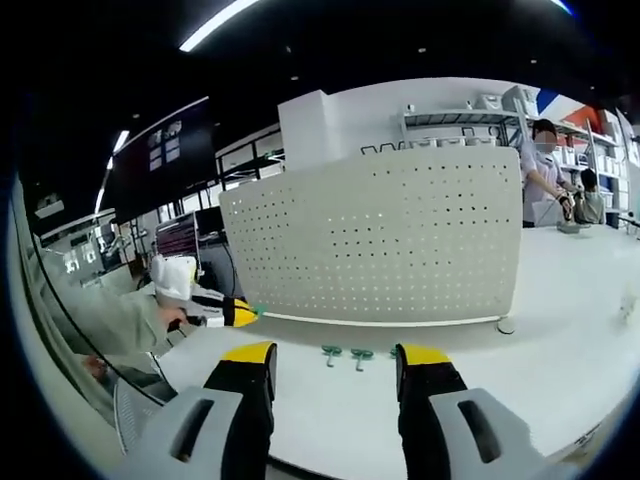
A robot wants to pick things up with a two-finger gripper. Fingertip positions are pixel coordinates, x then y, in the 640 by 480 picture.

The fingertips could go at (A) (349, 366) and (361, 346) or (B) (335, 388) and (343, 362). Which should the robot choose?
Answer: A

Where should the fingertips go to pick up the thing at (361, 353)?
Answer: [[348, 355], [376, 357]]

